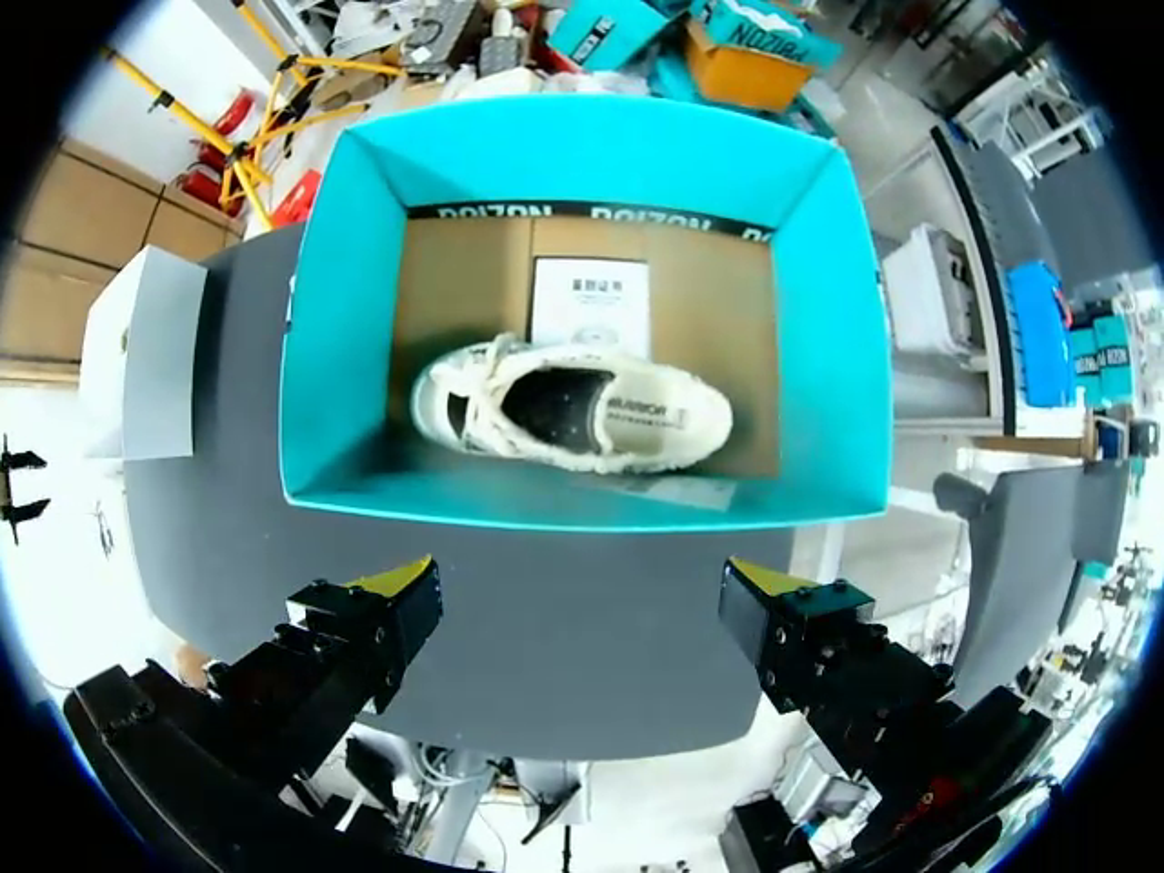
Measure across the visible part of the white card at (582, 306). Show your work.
True size ≈ 10.7 cm
Edge pixels: (534, 304), (648, 309)
Apparent size = √((648 - 534)² + (309 - 304)²) = 114 px
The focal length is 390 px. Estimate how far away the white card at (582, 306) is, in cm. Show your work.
Depth = focal length × true size / apparent size = 390 × 10.7 / 114 = 36.6 cm
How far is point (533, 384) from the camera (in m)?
0.282
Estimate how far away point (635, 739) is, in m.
0.356
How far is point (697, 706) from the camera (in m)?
0.356
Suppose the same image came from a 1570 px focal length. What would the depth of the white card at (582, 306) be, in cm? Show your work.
Depth = focal length × true size / apparent size = 1570 × 10.7 / 114 = 147.4 cm
